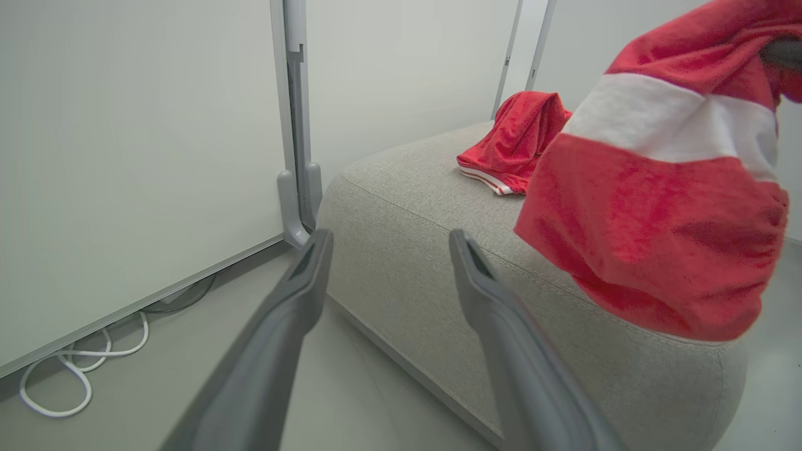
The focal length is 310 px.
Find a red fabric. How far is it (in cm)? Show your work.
Pixel: (533, 116)
Endpoints: (491, 174), (539, 92)
Size in pixels = √((539 − 491)² + (174 − 92)²) = 95 px
Actual size ≈ 11.2 cm
Depth = focal length × actual size / size in pixels = 310 × 11.2 / 95 = 36.5 cm
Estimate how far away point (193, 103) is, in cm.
50.3
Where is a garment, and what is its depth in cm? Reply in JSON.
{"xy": [655, 210], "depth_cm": 15.0}
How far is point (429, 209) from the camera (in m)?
0.387
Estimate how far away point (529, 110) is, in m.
0.364
